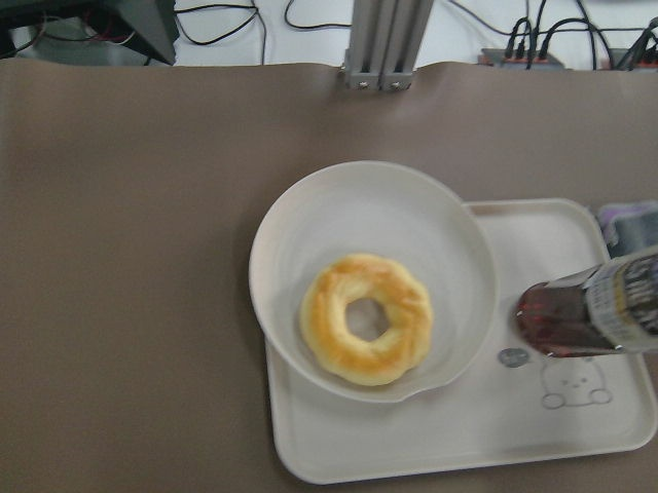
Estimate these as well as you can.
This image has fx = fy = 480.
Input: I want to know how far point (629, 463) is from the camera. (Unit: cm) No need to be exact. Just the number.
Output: 38
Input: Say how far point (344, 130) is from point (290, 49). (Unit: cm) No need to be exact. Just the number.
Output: 22
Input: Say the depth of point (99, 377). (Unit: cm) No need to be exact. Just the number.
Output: 37
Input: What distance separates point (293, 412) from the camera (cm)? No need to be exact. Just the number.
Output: 37
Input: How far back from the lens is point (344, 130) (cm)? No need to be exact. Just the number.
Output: 46
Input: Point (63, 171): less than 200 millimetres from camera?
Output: no
